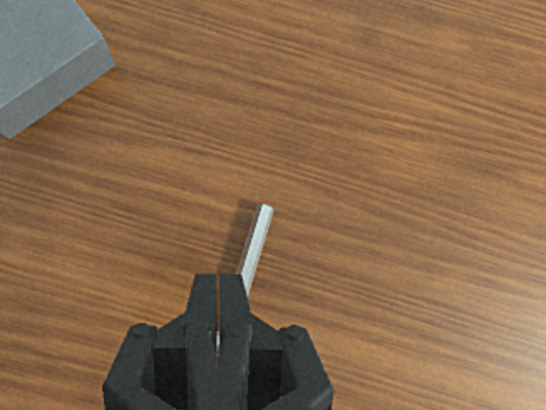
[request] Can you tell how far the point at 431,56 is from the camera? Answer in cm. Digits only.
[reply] 27.4
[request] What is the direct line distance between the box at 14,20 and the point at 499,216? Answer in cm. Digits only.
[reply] 27.1
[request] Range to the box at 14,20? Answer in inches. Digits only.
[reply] 7.8
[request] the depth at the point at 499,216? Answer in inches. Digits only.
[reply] 10.7
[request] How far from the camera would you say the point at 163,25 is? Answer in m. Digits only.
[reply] 0.247
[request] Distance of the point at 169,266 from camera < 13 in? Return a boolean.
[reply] True
